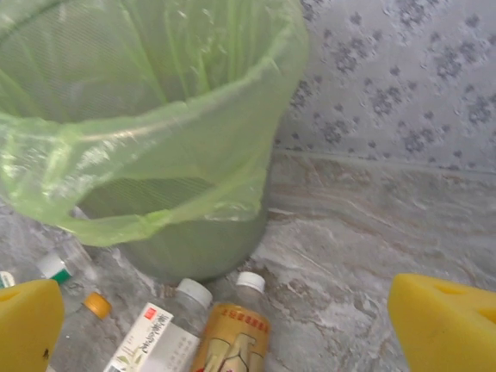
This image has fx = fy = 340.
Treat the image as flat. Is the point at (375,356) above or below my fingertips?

below

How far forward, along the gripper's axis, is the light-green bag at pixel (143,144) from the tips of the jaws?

9.7 cm

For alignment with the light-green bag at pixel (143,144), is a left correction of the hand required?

yes

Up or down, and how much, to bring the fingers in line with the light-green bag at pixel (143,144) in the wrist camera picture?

up: 0.6 cm

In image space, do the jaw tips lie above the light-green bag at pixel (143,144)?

no

